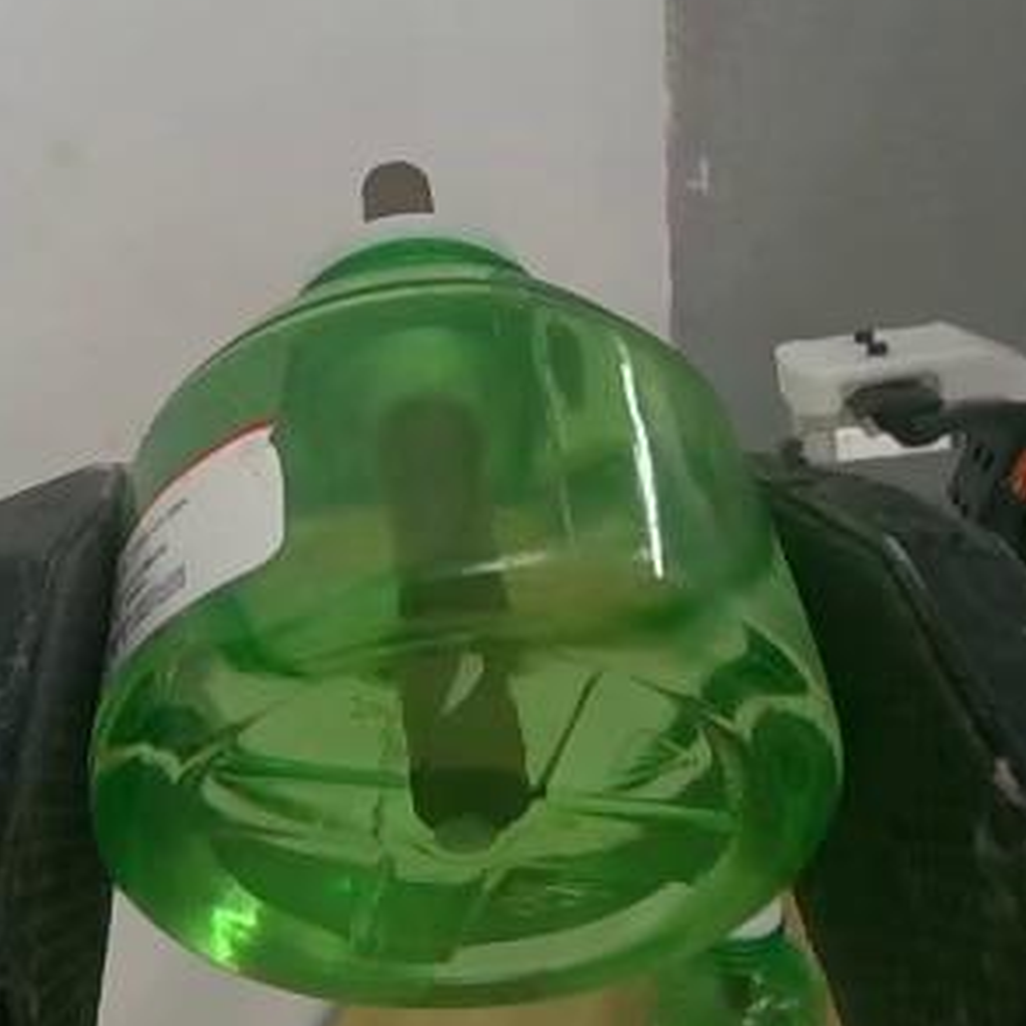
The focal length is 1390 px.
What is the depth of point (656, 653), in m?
0.070
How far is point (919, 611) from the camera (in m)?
0.070
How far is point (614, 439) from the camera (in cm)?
7.6
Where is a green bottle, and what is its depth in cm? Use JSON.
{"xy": [372, 726], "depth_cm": 7.3}
